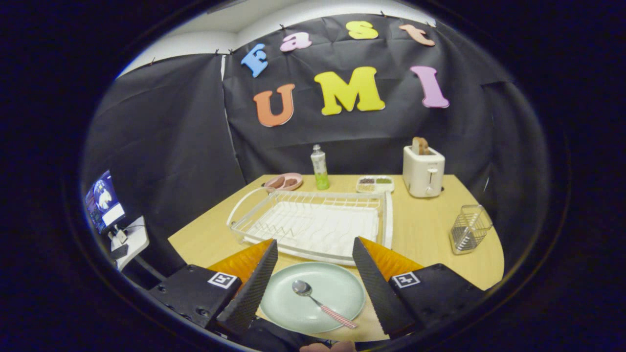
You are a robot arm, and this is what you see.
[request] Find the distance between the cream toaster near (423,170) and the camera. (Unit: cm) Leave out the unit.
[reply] 44.0
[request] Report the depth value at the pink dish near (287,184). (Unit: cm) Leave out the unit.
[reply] 75.9
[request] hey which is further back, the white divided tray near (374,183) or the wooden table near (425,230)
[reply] white divided tray
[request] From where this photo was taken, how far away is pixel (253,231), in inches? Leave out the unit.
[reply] 17.4
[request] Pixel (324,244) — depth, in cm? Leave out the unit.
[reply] 35.4
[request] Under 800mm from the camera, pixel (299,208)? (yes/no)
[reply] Yes
